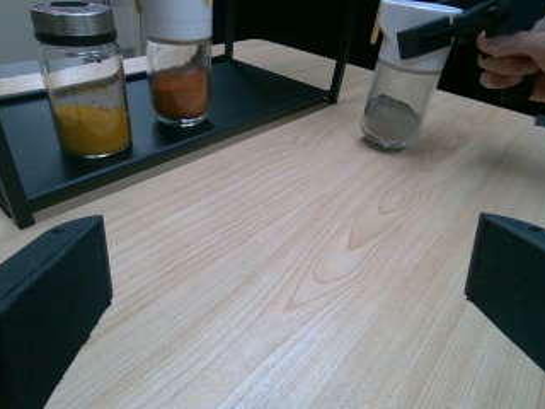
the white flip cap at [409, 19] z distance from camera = 350 mm
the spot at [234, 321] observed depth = 214 mm
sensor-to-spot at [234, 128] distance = 408 mm
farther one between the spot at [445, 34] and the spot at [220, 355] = The spot at [445, 34]
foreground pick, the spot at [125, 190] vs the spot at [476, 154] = The spot at [125, 190]
